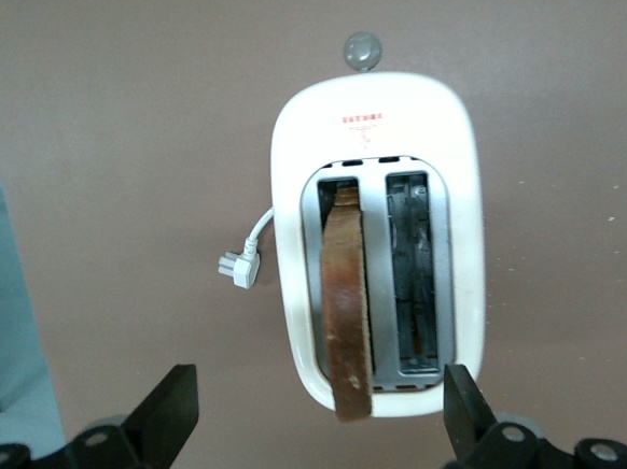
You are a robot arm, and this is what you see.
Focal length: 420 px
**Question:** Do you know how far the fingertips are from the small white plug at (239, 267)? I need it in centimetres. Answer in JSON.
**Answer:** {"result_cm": 26.7}

